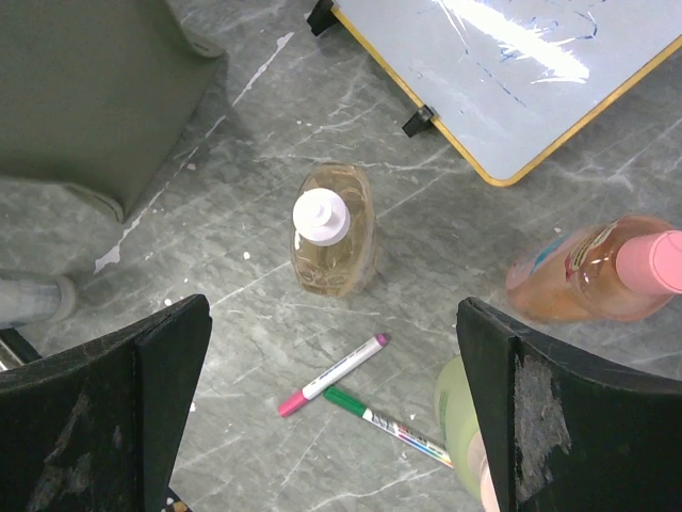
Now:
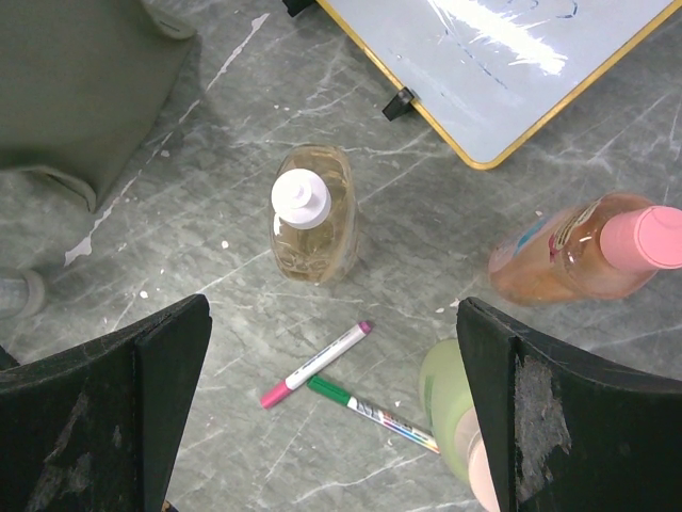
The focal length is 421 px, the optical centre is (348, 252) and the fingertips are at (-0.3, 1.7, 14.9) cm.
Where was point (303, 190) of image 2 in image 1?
[323, 210]
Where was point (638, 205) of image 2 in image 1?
[656, 228]
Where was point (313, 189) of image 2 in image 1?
[333, 208]
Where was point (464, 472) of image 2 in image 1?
[476, 488]
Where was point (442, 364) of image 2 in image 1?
[457, 379]
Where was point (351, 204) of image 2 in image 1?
[369, 219]
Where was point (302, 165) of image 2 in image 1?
[322, 183]
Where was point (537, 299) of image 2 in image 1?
[554, 317]
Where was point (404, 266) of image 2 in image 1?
[421, 280]
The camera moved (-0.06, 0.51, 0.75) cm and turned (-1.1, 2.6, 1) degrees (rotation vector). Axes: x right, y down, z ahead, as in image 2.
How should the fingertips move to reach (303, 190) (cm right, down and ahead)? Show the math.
Match in image 1: (323, 210)
Lens distortion: small
Without the rotation = (323, 210) rotated by (1.1, -2.6, -1) degrees = (303, 202)
Parallax in y = 202 - 190 = 12 px
Pixels from centre = 202 - 252 = -50 px
Depth = (focal length * move down - pixels from centre * move ahead) / parallax = (421 * 0.51 - (-50) * 0.75) / 12 = (214.71 - (-37.5)) / 12 = 252.21 / 12 = 21.0 cm
Right of the camera = (x - centre x) * depth / focal length = (303 - 348) * 21.0 / 421 = -2.2 cm
Down from the camera = (y - centre y) * depth / focal length = (190 - 252) * 21.0 / 421 = -3.1 cm
From the fingertips = (right, down, depth) - fingertips = (-2.2, -3.1, 21.0) - (-0.3, 1.7, 14.9) = (-1.9, -4.8, 6.1) cm
Is that point where the fingertips would close? no
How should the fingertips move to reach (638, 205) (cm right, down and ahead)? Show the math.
Match in image 1: (656, 228)
Lens distortion: small
Without the rotation = (656, 228) rotated by (1.1, -2.6, -1) degrees = (627, 216)
Parallax in x = 627 - 638 = -11 px
Pixels from centre = 627 - 348 = 279 px
Depth = (focal length * move right - pixels from centre * move ahead) / parallax = (421 * (-0.06) - 279 * 0.75) / (-11) = (-25.26 - 209.25) / (-11) = -234.51 / (-11) = 21.3 cm
Right of the camera: about 14.9 cm
Down from the camera: about -2.4 cm
From the fingertips = (right, down, depth) - fingertips = (14.9, -2.4, 21.3) - (-0.3, 1.7, 14.9) = (15.2, -4.1, 6.4) cm
Is that point where the fingertips would close? no
